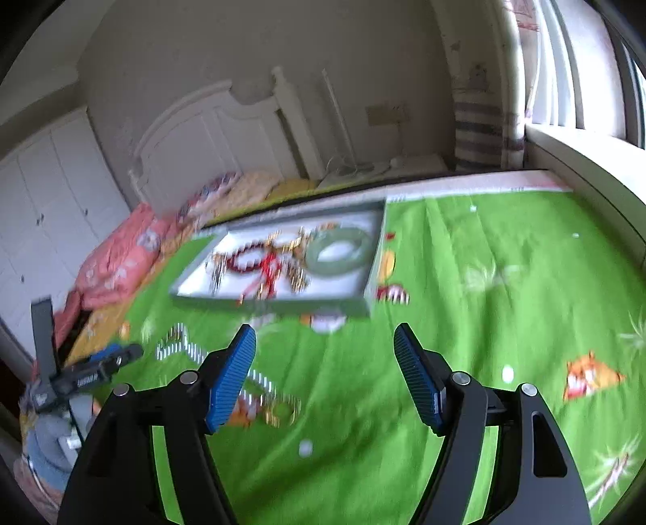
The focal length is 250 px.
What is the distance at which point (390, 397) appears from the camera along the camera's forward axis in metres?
0.150

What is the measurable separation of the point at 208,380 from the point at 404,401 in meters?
0.129

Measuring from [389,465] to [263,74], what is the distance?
1.286 m

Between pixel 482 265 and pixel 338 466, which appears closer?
pixel 338 466

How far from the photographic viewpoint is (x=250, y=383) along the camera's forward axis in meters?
0.194

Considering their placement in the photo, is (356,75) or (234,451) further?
(356,75)

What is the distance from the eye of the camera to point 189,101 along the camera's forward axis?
985 millimetres

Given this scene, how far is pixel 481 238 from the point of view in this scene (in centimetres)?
23.9

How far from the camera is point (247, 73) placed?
0.866 m

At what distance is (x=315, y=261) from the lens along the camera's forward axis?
270 millimetres

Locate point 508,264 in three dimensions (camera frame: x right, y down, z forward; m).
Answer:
(0.179, -0.002, 0.195)

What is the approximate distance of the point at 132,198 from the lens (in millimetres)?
1691

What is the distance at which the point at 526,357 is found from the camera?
0.125 metres

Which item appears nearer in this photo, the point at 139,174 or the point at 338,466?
the point at 338,466

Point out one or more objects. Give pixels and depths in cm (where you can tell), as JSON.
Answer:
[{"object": "window ledge", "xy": [586, 162]}, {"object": "pearls", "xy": [190, 353], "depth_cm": 24.4}, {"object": "pale green bangle", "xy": [339, 250]}]

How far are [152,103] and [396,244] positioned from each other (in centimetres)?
173.7

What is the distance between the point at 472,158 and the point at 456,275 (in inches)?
23.88

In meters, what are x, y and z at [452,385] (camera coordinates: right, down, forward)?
(0.041, 0.038, 0.066)
